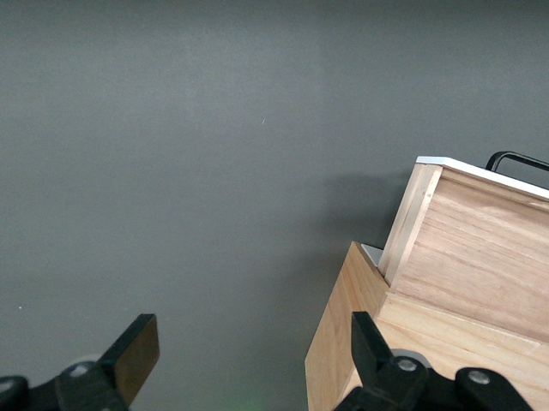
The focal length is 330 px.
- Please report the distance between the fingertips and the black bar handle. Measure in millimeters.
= 407
